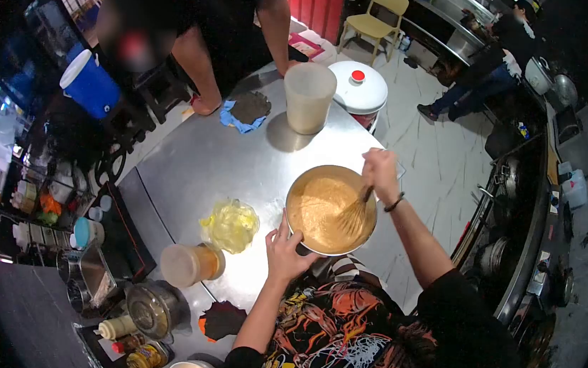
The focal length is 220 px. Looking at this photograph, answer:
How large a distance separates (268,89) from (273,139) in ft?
0.672

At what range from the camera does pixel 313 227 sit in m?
0.574

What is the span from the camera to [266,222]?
59.8cm

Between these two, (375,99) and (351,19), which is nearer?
(375,99)

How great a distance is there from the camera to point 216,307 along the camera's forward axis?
20.43 inches

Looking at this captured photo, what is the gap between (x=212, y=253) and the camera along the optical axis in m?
0.541

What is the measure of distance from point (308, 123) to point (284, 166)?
0.143m

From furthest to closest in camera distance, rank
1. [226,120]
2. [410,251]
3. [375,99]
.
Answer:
[375,99]
[226,120]
[410,251]

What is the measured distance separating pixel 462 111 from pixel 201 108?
2.147 meters

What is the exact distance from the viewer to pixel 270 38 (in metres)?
0.565

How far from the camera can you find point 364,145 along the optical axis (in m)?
0.665

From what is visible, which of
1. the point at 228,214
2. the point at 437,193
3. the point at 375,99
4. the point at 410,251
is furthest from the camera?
the point at 437,193

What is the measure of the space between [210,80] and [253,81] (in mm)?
180

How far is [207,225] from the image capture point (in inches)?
22.58

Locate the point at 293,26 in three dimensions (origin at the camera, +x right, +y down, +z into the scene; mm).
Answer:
(-26, -1683, 1889)

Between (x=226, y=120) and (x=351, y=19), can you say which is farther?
(x=351, y=19)

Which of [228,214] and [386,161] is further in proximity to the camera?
[228,214]

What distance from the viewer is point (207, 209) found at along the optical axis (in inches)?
24.17

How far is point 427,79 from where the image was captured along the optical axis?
5.685 ft

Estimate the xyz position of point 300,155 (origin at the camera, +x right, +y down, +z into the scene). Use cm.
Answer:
(2.0, -8.5, 65.5)

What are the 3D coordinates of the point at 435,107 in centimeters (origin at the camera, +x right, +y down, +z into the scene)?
(128.1, -70.1, 158.8)

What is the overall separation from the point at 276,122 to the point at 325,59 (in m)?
1.551

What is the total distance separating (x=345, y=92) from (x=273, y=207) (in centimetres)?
49.3
